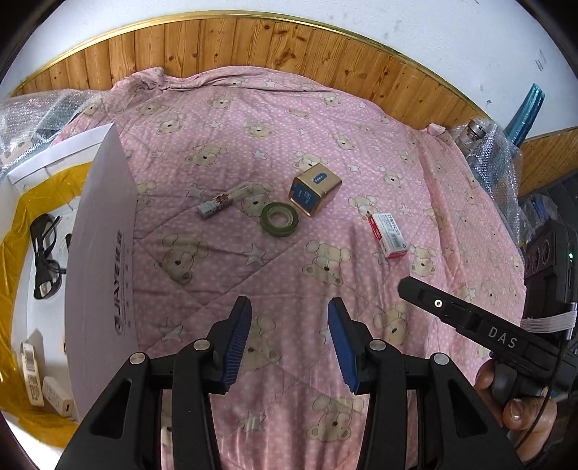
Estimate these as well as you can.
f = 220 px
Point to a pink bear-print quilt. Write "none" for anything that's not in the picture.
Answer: (252,152)
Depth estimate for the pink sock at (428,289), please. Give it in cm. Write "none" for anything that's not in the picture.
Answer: none
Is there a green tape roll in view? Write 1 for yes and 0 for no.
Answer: 1
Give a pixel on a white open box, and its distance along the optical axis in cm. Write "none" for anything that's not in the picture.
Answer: (101,260), 13.6 centimeters
